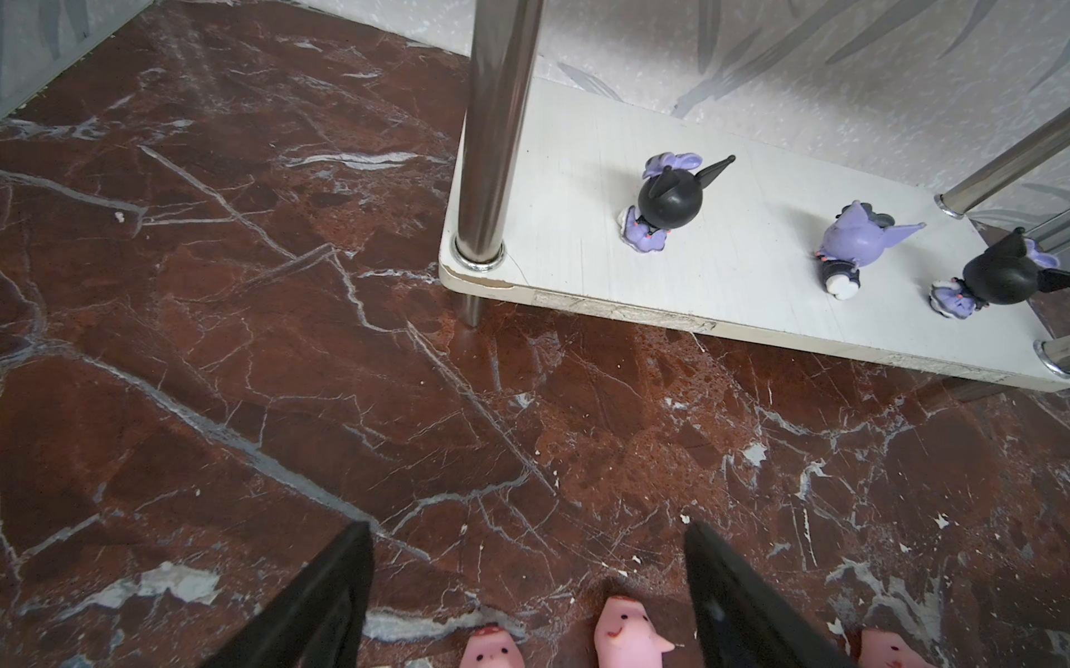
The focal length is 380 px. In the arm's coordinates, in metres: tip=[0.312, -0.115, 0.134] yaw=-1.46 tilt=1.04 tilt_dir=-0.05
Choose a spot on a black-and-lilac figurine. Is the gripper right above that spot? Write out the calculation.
Black-and-lilac figurine: at (670, 193)
Spot straight below the gripper: (471, 560)
Gap right in the image ≈ 0.082 m
Gap up in the image ≈ 0.162 m
Image right, in the arm's axes = (cos(yaw), sin(yaw)) = (cos(-1.46), sin(-1.46)) = (0.111, -0.994)
Image up, in the arm's axes = (-sin(yaw), cos(yaw)) = (0.994, 0.111)
Move = gap right · image right + gap up · image up = 0.082 · (0.111, -0.994) + 0.162 · (0.994, 0.111) = (0.170, -0.064) m
New position = tip + move = (0.312, -0.115) + (0.170, -0.064) = (0.482, -0.179) m
Length of the move = √(0.170² + (-0.064)²) = 0.182 m
Lined up (within 0.02 m)? 0.182 ≥ 0.02, so no
